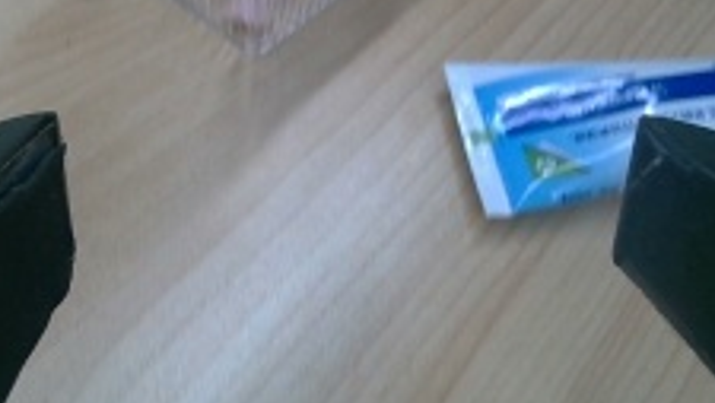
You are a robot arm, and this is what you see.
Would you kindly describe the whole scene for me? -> Two dark gripper jaws are spread apart over a light wood-grain surface. A blue and white tube lies on the right, partly hidden by the right jaw. At the top edge, the corner of a clear, pinkish object is partly in view.
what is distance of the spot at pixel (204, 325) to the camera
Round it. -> About 19 cm
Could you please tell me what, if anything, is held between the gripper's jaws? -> Nothing; the jaws are open and empty.
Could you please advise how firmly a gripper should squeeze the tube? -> Gently, to avoid squeezing out its contents.
